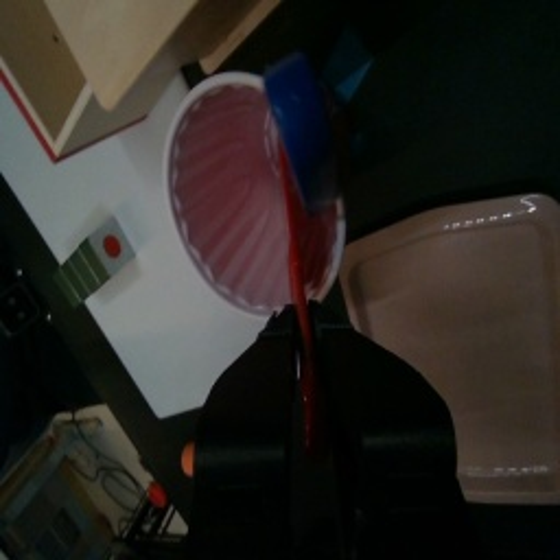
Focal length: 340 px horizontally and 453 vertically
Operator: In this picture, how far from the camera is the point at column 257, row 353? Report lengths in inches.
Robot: 3.9 inches
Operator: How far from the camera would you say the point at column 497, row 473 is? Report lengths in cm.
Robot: 30.2 centimetres
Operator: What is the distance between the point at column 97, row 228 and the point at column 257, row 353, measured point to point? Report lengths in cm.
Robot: 31.4 centimetres
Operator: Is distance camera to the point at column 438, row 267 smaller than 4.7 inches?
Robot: no
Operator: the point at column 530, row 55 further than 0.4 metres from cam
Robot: no
